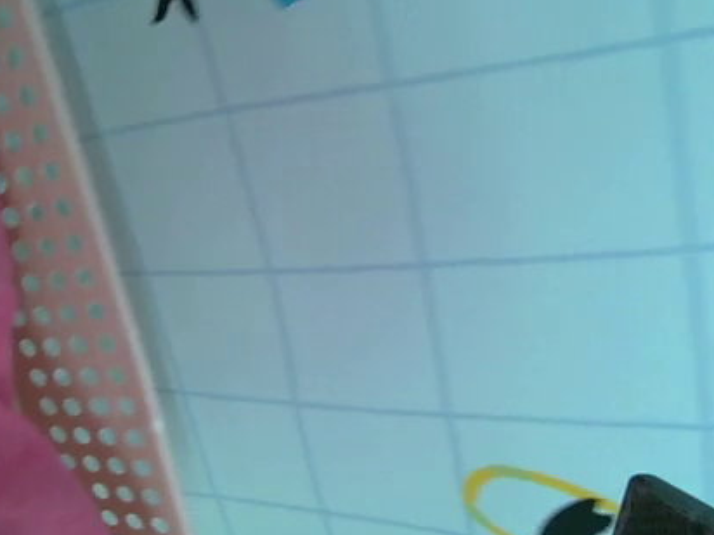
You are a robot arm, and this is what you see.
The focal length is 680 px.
<question>Depth reading at the point at x=642, y=281, in cm?</question>
<answer>The camera is 25.4 centimeters from the point at x=642, y=281.</answer>
<question>How far is the point at x=394, y=425 from where the picture was taken, in cm?</question>
<answer>It's 32.2 centimeters away.</answer>
<question>Could you estimate how far the point at x=201, y=238 is from the camera, in cm?</question>
<answer>Approximately 32.3 centimeters.</answer>
